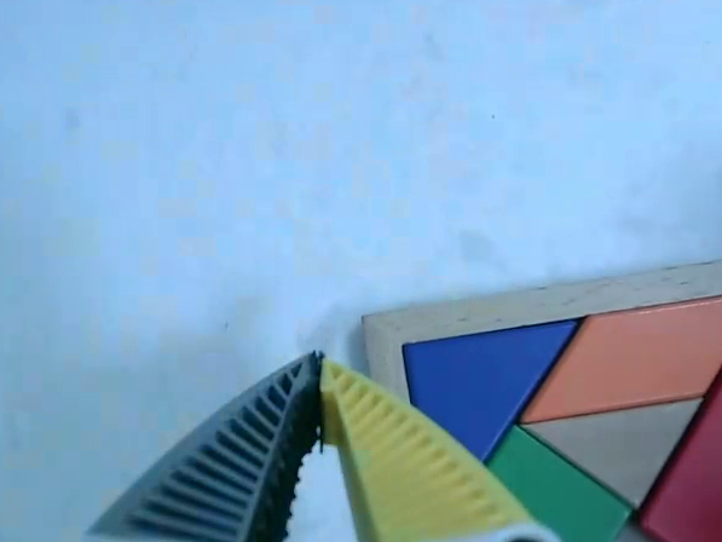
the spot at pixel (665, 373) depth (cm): 14.5
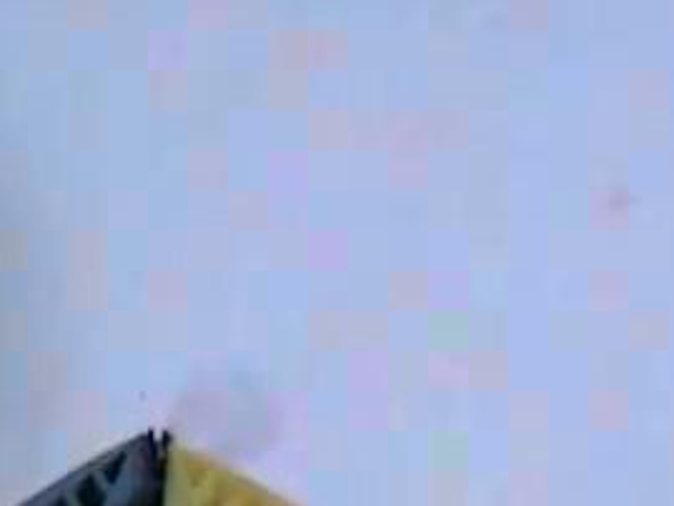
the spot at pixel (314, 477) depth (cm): 18.4
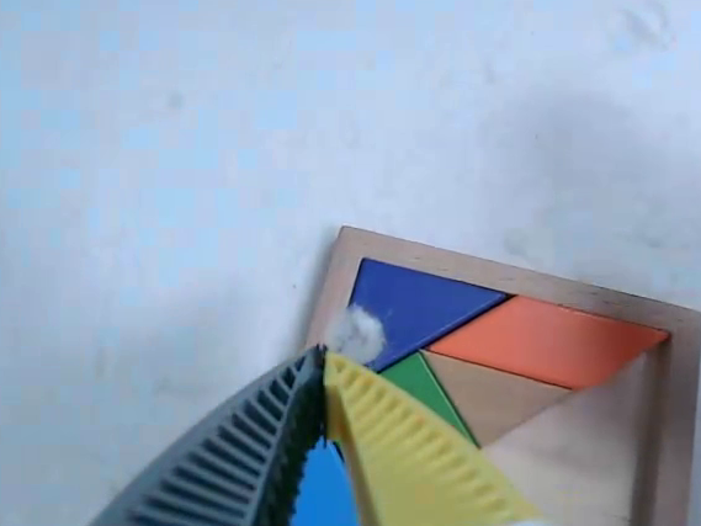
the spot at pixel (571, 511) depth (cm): 16.3
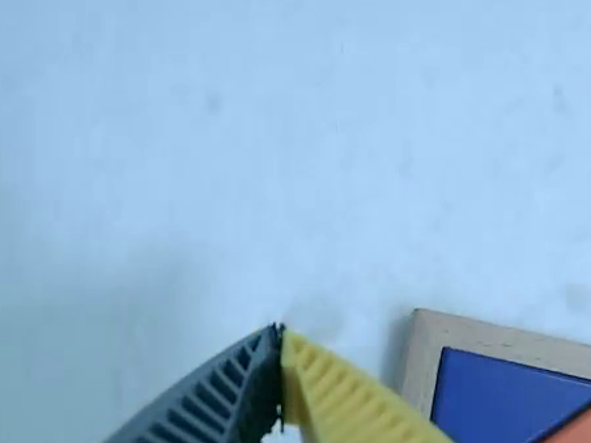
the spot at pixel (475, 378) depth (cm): 16.4
